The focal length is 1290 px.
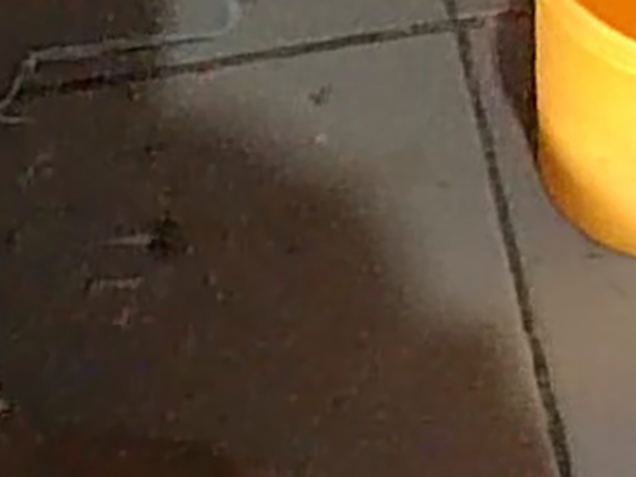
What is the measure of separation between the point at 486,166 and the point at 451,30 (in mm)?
58

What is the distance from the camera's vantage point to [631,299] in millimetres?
400

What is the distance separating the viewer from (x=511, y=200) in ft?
1.360

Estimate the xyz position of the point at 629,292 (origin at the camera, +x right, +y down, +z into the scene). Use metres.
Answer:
(0.098, 0.017, 0.400)

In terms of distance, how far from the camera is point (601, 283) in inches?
15.86

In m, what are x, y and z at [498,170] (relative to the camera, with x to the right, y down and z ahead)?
(0.059, -0.022, 0.420)

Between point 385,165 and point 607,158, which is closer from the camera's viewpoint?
point 607,158

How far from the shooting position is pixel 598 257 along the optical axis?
405mm

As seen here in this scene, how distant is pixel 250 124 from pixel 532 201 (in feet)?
0.332

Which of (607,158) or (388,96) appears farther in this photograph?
(388,96)

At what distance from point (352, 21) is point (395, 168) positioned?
61 millimetres

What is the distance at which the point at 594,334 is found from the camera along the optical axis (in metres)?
0.398

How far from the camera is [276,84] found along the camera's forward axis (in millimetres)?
450

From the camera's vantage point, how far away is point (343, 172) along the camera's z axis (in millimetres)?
433

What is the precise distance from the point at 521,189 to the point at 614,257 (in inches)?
1.46

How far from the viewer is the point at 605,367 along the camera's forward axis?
395mm

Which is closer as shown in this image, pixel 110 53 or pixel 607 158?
pixel 607 158

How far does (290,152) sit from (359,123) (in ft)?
0.083

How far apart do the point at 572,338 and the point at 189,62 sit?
16.6cm

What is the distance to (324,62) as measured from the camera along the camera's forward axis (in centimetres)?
45.2

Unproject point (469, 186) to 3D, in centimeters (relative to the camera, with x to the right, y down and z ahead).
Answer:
(5.0, -1.7, 42.1)
